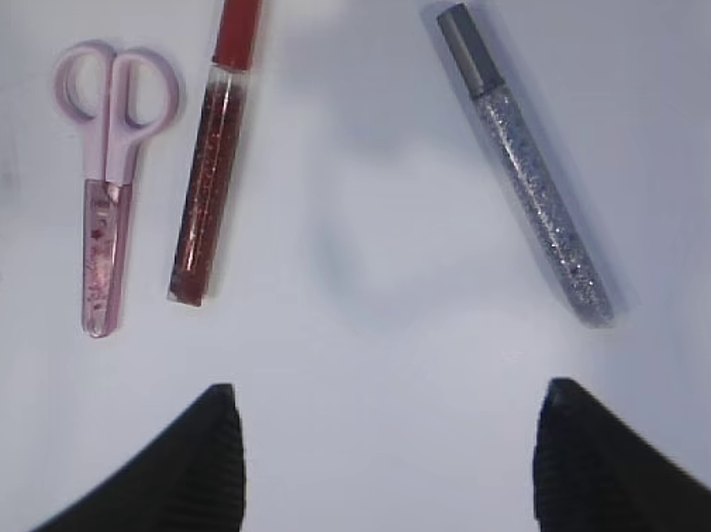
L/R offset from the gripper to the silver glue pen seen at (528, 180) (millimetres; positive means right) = +55
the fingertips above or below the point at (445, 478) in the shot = above
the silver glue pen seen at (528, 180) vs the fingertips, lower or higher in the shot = higher
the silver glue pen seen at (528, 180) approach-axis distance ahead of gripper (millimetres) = 140
